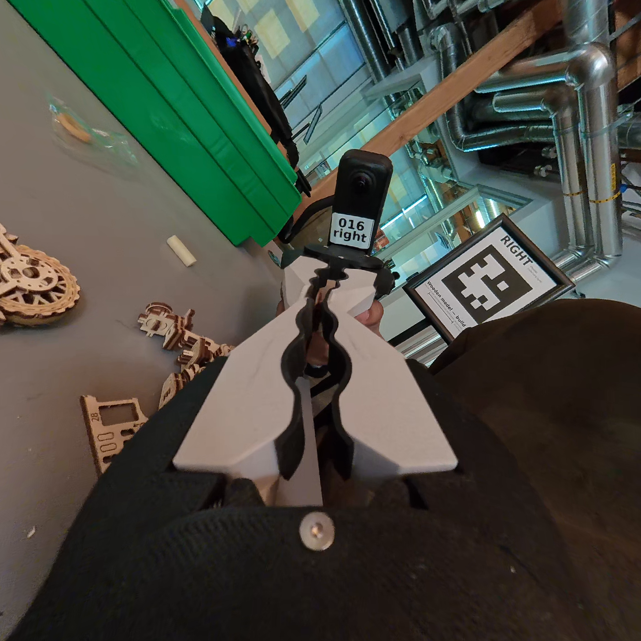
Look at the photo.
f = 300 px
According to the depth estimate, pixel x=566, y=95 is 7 feet from the camera.
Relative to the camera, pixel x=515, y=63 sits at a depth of 8 feet.
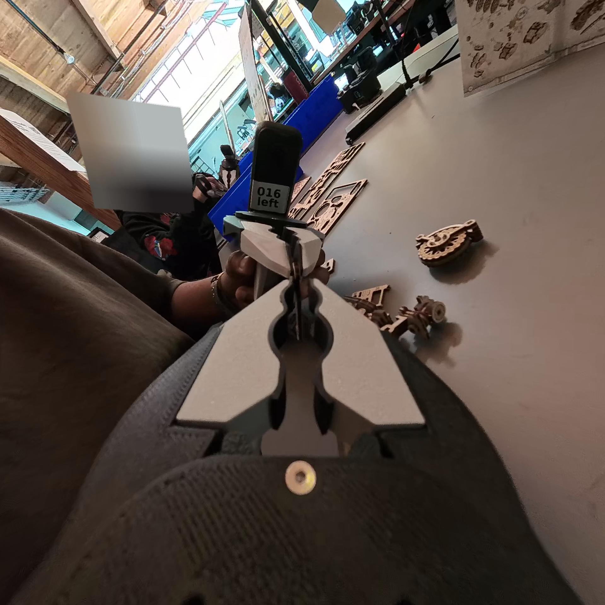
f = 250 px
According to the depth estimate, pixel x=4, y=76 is 10 feet from the camera.
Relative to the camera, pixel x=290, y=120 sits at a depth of 3 feet.
